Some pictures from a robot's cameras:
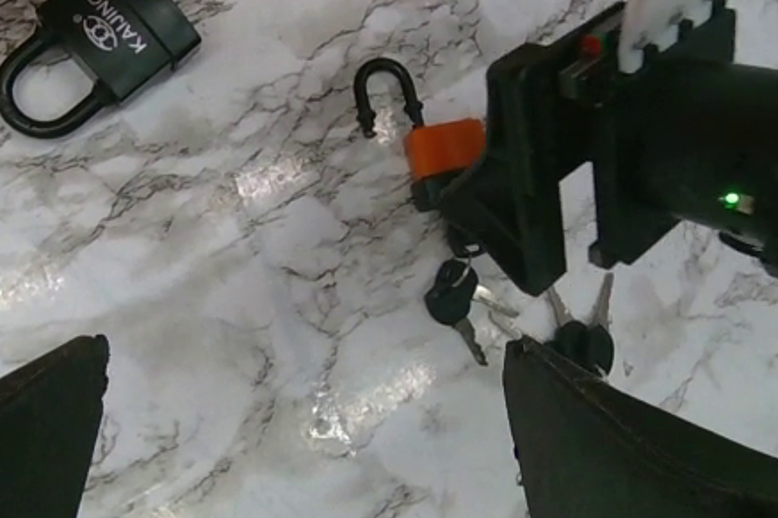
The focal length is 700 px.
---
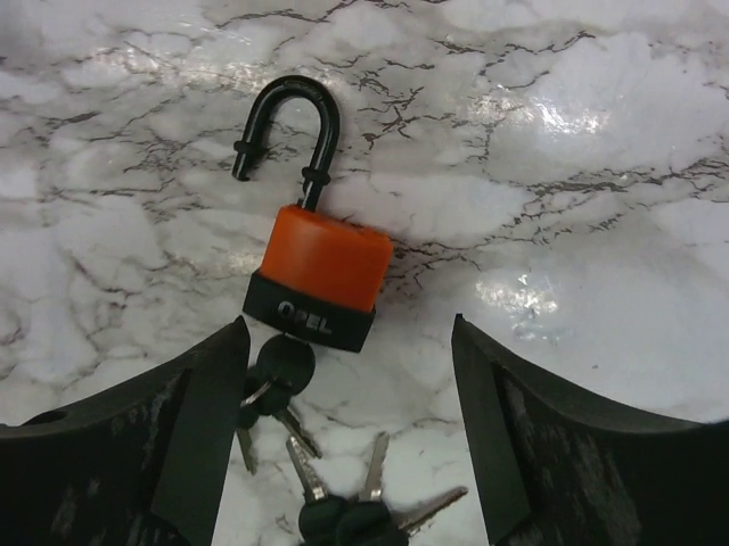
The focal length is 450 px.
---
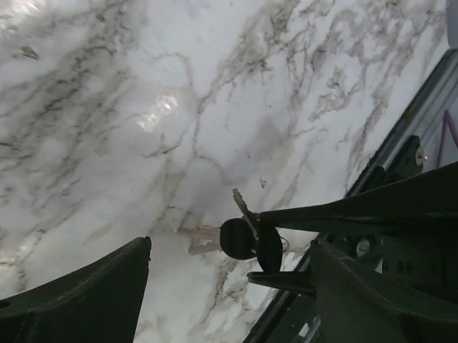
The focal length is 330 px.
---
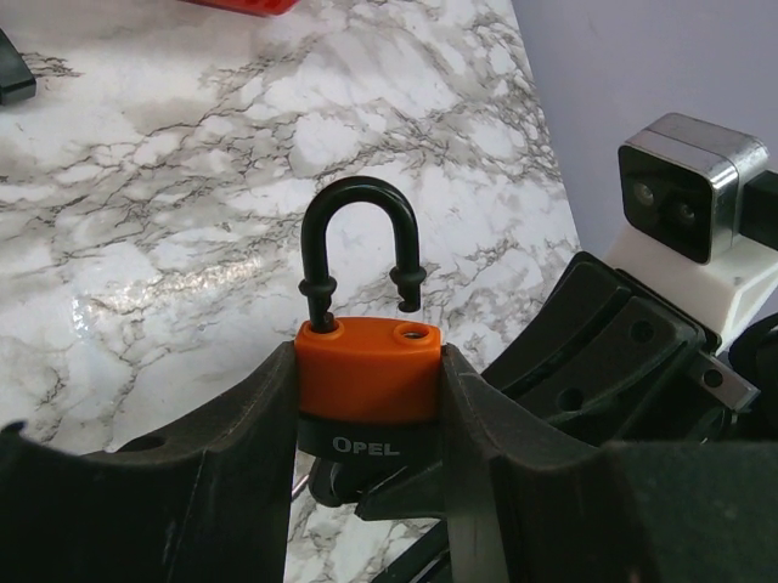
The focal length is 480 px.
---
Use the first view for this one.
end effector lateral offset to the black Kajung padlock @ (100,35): Left: 9 centimetres
